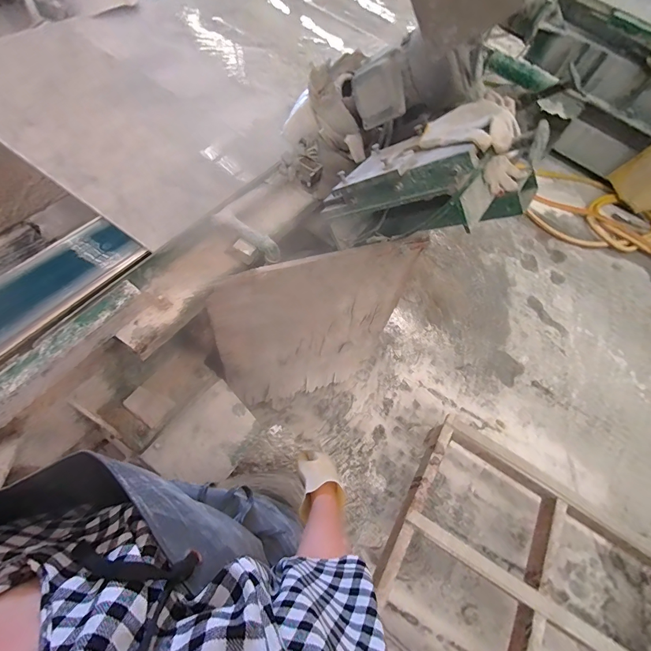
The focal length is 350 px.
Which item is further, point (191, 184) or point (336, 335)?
point (336, 335)

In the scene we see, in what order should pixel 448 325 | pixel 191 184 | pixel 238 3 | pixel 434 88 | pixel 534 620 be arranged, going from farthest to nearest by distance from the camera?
1. pixel 448 325
2. pixel 238 3
3. pixel 534 620
4. pixel 191 184
5. pixel 434 88

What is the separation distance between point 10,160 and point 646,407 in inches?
100.90

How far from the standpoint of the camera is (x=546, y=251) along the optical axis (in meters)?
2.09

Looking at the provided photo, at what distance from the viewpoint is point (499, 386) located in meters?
1.56

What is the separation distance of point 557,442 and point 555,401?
0.647ft

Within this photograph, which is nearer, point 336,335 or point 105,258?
point 105,258

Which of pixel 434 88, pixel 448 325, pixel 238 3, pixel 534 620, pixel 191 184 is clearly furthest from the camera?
pixel 448 325

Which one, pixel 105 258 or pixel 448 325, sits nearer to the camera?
pixel 105 258

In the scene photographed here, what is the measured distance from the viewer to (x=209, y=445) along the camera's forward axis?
0.91 m

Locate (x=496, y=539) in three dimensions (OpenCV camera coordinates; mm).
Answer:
(619, 776, 1273)

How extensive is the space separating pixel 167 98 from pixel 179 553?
108.2 cm

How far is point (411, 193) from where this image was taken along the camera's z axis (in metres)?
0.59

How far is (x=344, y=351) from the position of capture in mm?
1225

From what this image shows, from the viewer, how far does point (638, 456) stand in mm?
1511

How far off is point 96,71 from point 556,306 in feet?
6.96

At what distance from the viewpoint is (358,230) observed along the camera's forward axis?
0.85 meters

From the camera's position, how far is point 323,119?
85.6 cm

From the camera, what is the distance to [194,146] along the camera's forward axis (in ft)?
2.83

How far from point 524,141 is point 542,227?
2.06 meters

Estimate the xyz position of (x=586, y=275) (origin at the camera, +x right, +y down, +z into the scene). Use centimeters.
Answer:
(147.9, -28.3, 199.1)

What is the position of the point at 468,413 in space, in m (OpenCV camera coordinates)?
(0.606, 0.372, 1.483)

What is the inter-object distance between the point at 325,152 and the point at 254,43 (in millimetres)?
619
